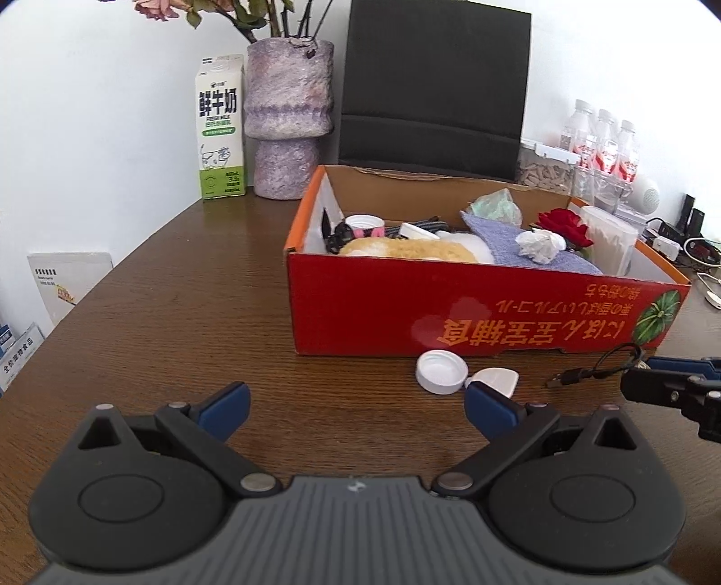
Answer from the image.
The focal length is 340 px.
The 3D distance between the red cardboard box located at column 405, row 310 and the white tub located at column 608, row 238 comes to 22.6 cm.
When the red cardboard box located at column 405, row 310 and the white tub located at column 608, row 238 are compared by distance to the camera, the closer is the red cardboard box.
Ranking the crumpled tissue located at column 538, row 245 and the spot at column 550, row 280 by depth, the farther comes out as the crumpled tissue located at column 538, row 245.
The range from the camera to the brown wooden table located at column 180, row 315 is 23.5 cm.
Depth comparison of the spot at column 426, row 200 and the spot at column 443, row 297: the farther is the spot at column 426, row 200.
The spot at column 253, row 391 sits 18.1 cm from the camera.
